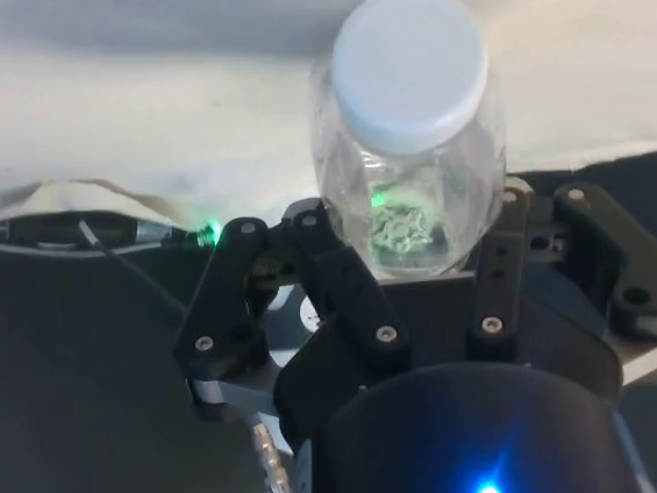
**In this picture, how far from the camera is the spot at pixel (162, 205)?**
approx. 604mm

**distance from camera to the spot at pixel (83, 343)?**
approx. 854mm

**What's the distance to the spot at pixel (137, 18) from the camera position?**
approx. 206mm

